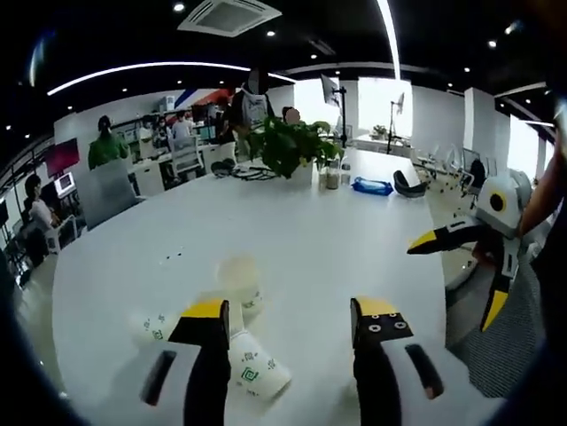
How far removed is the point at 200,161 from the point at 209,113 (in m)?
1.480

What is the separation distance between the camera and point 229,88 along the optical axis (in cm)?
538.4

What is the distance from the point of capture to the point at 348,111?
498.8 cm

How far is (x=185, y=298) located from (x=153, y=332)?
0.126 m

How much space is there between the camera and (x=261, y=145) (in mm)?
733

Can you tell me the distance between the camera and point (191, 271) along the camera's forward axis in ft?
1.192

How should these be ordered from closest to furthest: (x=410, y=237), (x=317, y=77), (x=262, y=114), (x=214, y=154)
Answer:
(x=410, y=237)
(x=262, y=114)
(x=214, y=154)
(x=317, y=77)

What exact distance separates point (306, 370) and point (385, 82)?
6.162m

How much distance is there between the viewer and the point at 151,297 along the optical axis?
28.0 centimetres

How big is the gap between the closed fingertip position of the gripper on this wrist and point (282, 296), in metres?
0.213

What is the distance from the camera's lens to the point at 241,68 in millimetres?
3661

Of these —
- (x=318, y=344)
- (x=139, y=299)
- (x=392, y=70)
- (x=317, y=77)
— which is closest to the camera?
(x=318, y=344)

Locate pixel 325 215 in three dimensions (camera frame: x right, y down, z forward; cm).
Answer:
(11.7, 0.9, 57.6)

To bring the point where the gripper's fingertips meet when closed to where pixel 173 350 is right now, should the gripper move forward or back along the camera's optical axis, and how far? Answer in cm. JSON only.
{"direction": "back", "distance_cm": 7.7}

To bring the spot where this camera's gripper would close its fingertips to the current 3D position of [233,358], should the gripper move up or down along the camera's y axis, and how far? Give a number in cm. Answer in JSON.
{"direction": "down", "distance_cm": 11.1}

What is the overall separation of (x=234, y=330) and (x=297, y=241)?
0.299m

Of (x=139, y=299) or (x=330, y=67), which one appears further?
(x=330, y=67)

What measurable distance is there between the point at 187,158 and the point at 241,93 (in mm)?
1645

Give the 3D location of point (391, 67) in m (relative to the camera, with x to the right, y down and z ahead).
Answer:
(2.699, -3.800, 3.212)

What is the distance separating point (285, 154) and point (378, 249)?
1.579ft

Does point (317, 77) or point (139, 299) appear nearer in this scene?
point (139, 299)

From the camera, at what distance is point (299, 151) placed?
2.241 feet

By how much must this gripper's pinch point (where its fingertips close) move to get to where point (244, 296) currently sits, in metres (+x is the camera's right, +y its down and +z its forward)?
(-0.059, 0.069, 0.118)

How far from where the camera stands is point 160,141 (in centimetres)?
344.7

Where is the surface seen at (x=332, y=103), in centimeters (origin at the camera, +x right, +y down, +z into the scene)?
(51.9, -126.5, 187.1)

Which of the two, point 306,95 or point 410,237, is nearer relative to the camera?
point 410,237

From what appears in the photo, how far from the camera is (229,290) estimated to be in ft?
0.745
